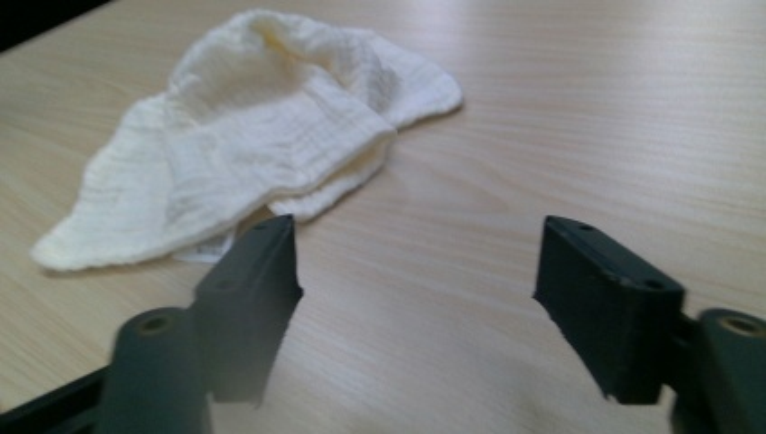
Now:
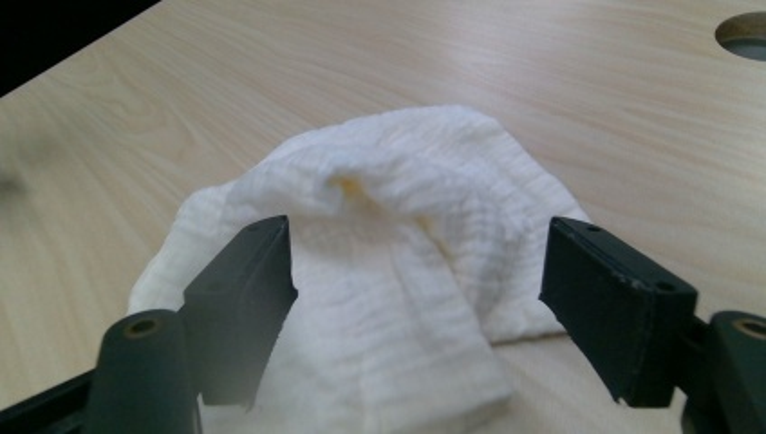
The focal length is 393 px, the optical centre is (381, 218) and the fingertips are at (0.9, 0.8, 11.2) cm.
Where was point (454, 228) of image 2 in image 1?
[345, 59]
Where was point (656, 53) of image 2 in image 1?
out of view
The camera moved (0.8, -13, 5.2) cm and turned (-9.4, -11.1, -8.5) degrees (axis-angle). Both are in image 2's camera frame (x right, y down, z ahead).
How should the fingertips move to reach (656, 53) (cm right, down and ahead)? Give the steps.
Match in image 1: out of view, so can't triangulate
Depth by eye: about 23.5 cm
Right of the camera: about 16.6 cm
Down from the camera: about -10.0 cm
Offset = (right, down, depth) - fingertips = (16.6, -10.0, 23.5) - (0.9, 0.8, 11.2) = (15.7, -10.8, 12.3) cm
If I closed now, would that point be between the fingertips? no
